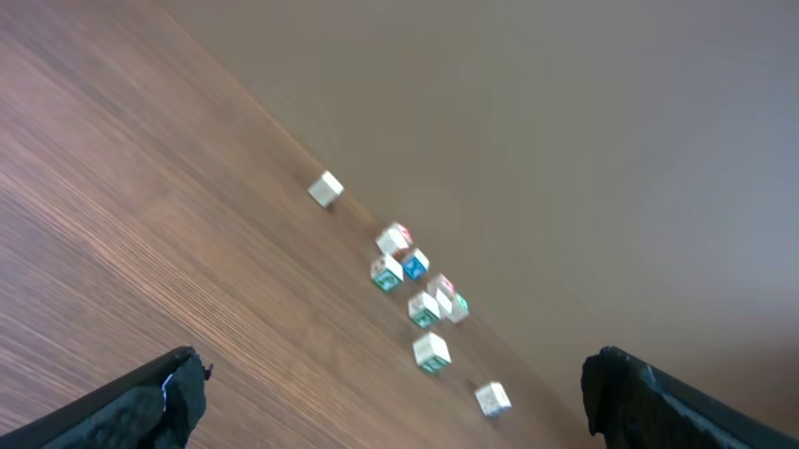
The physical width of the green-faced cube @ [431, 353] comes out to 4.0 cm.
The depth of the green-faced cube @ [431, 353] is 46.7 cm.
